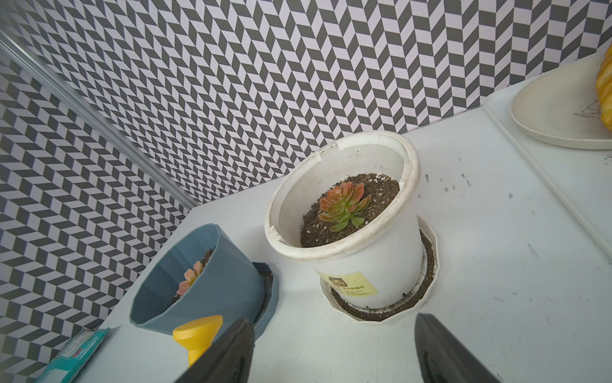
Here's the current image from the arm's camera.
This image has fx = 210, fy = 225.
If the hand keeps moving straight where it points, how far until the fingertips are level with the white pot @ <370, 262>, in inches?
Looks like 3.2 inches.
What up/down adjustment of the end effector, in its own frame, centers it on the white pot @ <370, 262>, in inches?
Go 1.6 inches down.
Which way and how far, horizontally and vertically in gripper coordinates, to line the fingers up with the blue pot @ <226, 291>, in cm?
You'd move 12.2 centimeters left and 13.6 centimeters down.
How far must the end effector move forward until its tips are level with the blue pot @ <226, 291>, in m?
Close to 0.134 meters.
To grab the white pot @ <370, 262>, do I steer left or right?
Going by the photo, right.
